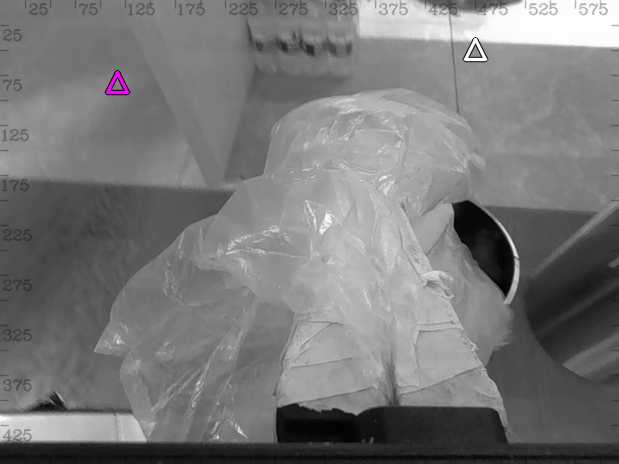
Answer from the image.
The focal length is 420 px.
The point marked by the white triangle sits 109.5 cm from the camera.
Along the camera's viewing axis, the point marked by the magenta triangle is 111.3 cm out.
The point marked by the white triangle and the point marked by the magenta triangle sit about 94.9 cm from each other.
